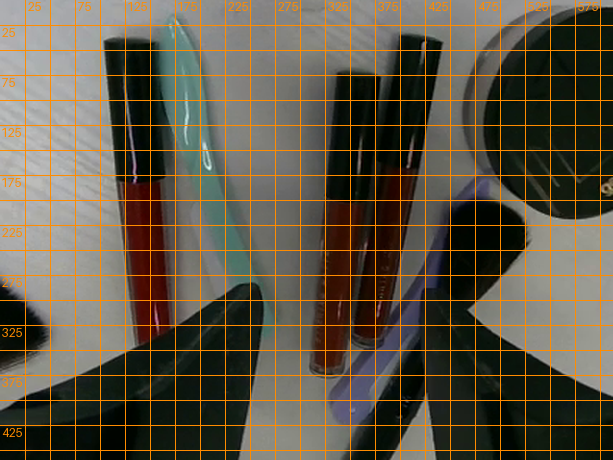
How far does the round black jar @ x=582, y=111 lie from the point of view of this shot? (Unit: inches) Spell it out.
Six inches.
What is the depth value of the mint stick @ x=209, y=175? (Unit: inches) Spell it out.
Seven inches.
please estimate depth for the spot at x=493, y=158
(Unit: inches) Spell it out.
Six inches.
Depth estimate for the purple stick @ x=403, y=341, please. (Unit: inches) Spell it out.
Eight inches.
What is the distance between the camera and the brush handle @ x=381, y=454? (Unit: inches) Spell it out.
Eight inches.
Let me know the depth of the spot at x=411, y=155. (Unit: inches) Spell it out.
Seven inches.
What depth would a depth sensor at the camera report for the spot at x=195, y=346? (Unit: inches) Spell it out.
Four inches.
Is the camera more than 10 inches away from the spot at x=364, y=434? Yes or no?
No.
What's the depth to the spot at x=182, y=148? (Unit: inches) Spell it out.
Seven inches.
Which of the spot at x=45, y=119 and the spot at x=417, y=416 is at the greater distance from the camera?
The spot at x=417, y=416.
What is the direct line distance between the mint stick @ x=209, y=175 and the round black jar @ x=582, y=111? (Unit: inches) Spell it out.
Four inches.
